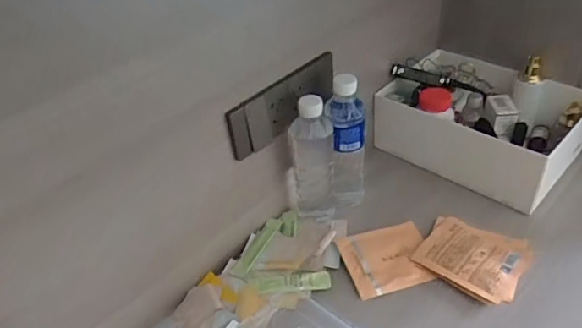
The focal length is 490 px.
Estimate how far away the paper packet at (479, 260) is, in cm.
68.0
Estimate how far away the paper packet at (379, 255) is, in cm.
70.2
